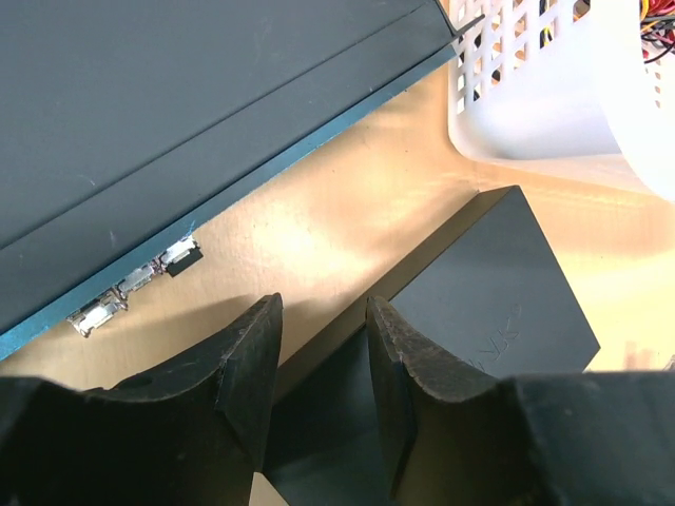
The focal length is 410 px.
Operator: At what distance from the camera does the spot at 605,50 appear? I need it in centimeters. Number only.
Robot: 9.1
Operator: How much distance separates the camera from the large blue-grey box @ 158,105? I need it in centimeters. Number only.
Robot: 10.5
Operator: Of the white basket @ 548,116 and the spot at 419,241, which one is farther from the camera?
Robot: spot at 419,241
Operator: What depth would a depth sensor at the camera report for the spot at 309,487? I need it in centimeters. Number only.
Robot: 13.8
